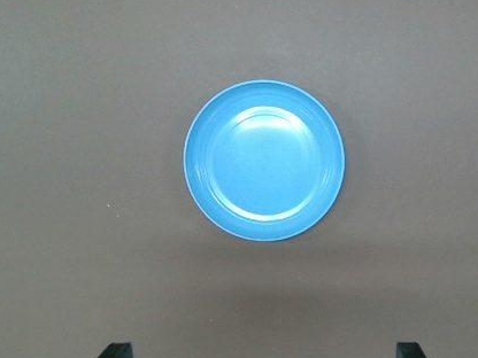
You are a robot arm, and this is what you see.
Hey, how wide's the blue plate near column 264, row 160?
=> 20.0 centimeters
